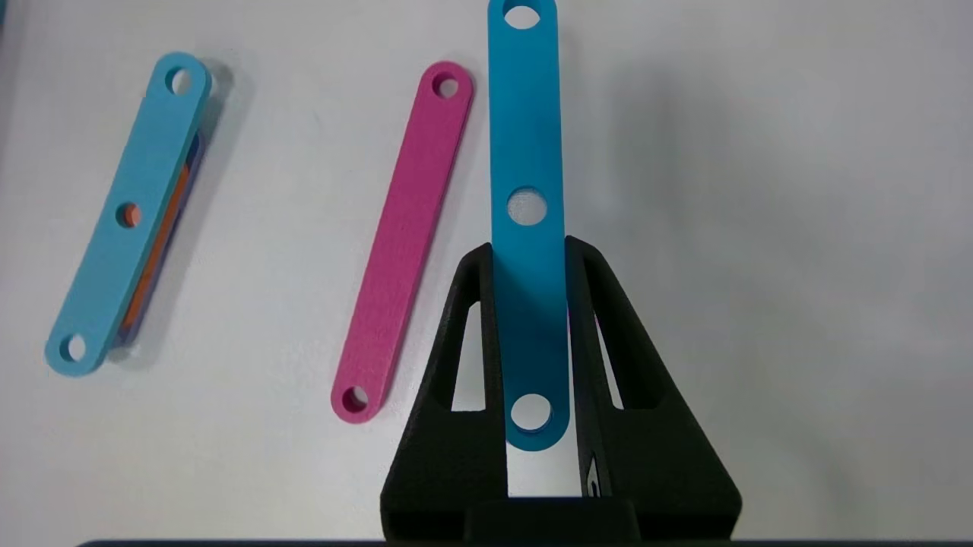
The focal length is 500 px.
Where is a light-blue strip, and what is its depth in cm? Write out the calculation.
Pixel: (527, 152)
Edge pixels: (492, 226), (564, 224)
Span in the image = √((564 − 492)² + (226 − 224)²) = 72 px
True span ≈ 1.8 cm
Distance from the camera = focal length × true span ÷ span in the image = 500 × 1.8 ÷ 72 = 12.5 cm
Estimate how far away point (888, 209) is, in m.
0.16
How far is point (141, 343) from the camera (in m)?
0.18
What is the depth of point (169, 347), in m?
0.18
